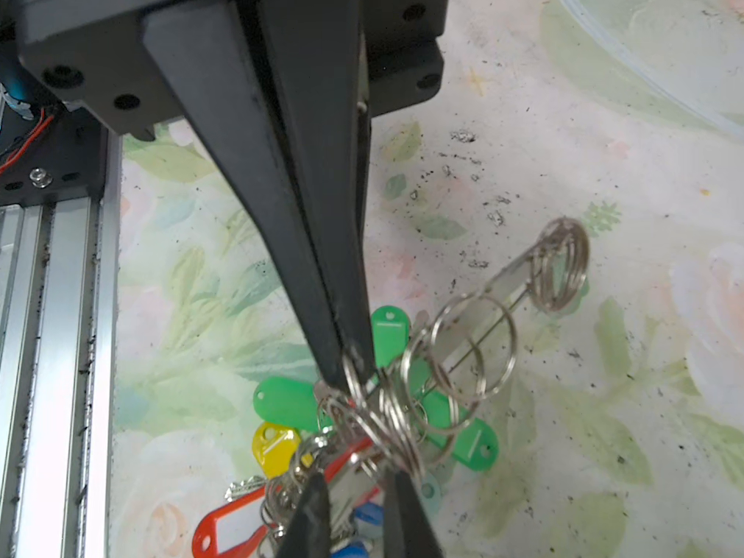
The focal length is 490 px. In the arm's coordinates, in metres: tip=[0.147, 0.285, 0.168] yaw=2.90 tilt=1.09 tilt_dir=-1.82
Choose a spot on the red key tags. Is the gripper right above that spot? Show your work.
Red key tags: at (230, 529)
Going straight down, the gripper lands at: (344, 555)
Gap right in the image ≈ -0.053 m
Gap up in the image ≈ 0.011 m
Image right, in the arm's axes = (cos(yaw), sin(yaw)) = (cos(2.90), sin(2.90)) = (-0.971, 0.239)
Image up, in the arm's axes = (-sin(yaw), cos(yaw)) = (-0.239, -0.971)
Move = gap right × image right + gap up × image up = -0.053 × (-0.971, 0.239) + 0.011 × (-0.239, -0.971) = (0.049, -0.023) m
Goal = tip + move = (0.147, 0.285) + (0.049, -0.023) = (0.196, 0.262) m
Distance to move = √(0.049² + (-0.023)²) = 0.054 m
Lined up (within 0.02 m)? 0.054 ≥ 0.02, so no
